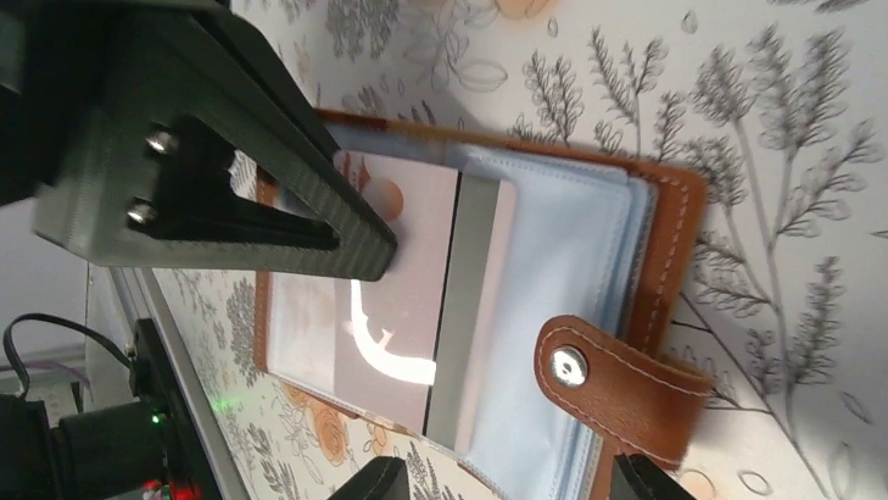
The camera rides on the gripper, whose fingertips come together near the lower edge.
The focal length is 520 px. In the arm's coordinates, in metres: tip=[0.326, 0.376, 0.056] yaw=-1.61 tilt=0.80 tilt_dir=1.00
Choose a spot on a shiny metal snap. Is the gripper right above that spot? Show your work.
Shiny metal snap: at (569, 366)
Going straight down, the gripper lands at: (597, 444)
Offset right in the picture ≈ -0.006 m
Offset up in the picture ≈ 0.017 m
Picture right, in the arm's axes = (cos(yaw), sin(yaw)) = (cos(-1.61), sin(-1.61)) = (-0.039, -0.999)
Picture up, in the arm's axes = (-sin(yaw), cos(yaw)) = (0.999, -0.039)
Move = offset right × picture right + offset up × picture up = -0.006 × (-0.039, -0.999) + 0.017 × (0.999, -0.039) = (0.017, 0.005) m
New position = tip + move = (0.326, 0.376) + (0.017, 0.005) = (0.343, 0.381) m
Length of the move = √(0.017² + 0.005²) = 0.018 m
Lined up (within 0.02 m)? 0.018 < 0.02, so yes
